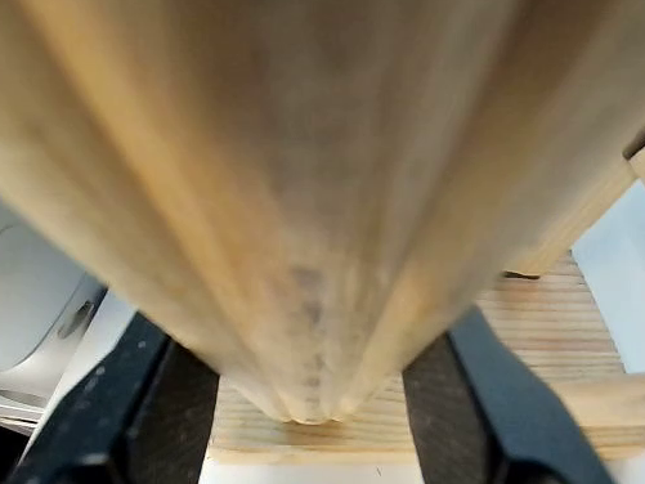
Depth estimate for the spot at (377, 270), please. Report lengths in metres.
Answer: 0.052 m
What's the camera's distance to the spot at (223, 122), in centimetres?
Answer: 3.6 cm
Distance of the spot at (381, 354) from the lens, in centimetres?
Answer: 7.1 cm
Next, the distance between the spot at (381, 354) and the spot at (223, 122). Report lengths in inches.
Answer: 2.0 in
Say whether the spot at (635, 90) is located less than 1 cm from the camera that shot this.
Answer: no
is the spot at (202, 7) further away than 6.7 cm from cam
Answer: no
